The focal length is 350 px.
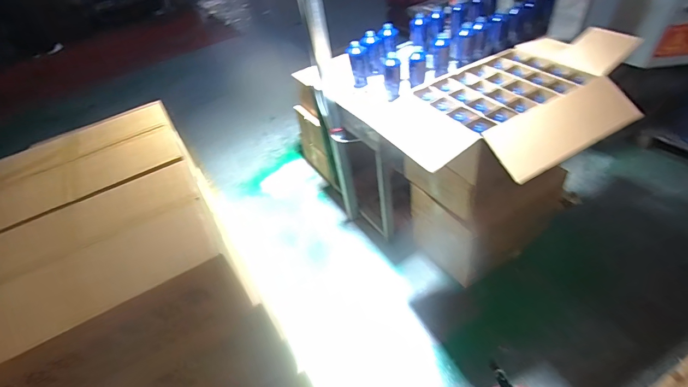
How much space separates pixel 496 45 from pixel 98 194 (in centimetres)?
161.0

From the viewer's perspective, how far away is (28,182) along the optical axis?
34.51 inches

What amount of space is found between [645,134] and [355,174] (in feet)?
5.309

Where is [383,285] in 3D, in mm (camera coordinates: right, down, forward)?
(176, 412, 1578)

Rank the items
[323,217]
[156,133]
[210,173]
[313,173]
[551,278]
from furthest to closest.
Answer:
[210,173], [313,173], [323,217], [551,278], [156,133]

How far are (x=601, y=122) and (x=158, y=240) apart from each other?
1.225 meters

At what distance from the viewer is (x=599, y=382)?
4.201 feet

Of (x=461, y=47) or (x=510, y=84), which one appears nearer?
(x=510, y=84)

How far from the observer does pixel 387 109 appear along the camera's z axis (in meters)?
1.349

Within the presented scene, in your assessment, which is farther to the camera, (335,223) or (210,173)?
(210,173)

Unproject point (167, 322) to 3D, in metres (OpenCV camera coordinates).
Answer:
(-0.337, 0.246, 0.668)

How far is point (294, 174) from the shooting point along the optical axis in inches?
86.74

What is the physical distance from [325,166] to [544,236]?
118.7 centimetres

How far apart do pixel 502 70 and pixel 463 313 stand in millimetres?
972

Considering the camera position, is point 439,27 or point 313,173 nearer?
point 439,27

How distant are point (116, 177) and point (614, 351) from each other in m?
1.768

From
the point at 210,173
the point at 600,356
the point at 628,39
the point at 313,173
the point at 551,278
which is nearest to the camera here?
the point at 628,39

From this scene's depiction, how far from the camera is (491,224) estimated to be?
1.484 metres

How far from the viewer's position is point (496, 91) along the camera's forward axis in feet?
3.989

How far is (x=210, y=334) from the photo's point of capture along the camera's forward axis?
29.98 inches

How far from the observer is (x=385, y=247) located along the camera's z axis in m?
1.691

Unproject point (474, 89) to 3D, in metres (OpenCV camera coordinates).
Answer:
(0.464, -0.369, 1.244)

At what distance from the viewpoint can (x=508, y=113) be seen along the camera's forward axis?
111.0 centimetres
